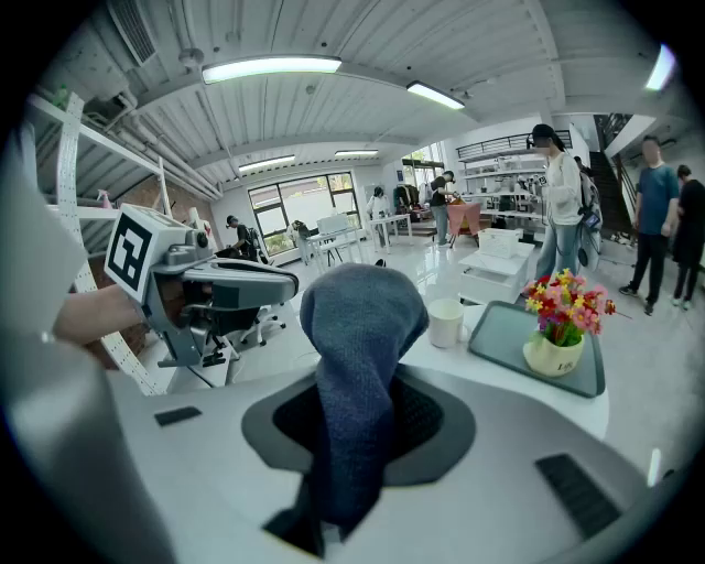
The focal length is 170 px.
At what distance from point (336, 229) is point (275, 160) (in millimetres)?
2085

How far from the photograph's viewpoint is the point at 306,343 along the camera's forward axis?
4.720 ft

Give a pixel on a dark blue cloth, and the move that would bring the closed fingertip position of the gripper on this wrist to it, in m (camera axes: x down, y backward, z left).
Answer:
[359,364], offset (-0.014, 0.032, -0.008)

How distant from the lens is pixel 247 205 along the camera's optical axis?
374.4cm

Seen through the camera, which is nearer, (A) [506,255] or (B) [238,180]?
(A) [506,255]

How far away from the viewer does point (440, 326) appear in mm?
344

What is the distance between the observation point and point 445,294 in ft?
5.478

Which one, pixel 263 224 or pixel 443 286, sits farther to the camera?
pixel 263 224

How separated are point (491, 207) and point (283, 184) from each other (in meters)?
5.250

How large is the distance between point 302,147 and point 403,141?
2491 mm

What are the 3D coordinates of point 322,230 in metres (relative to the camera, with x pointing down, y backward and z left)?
(-0.771, -2.482, 0.541)

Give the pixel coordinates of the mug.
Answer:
(447,322)

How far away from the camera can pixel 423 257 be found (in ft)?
9.089

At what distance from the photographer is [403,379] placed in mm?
78

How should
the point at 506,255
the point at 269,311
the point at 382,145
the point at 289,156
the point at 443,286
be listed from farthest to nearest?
the point at 382,145, the point at 289,156, the point at 269,311, the point at 443,286, the point at 506,255

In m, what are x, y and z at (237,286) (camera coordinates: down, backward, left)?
(0.005, -0.123, 0.101)

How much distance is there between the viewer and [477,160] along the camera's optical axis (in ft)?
8.584

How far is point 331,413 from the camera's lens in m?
0.069

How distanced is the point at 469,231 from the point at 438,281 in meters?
1.598
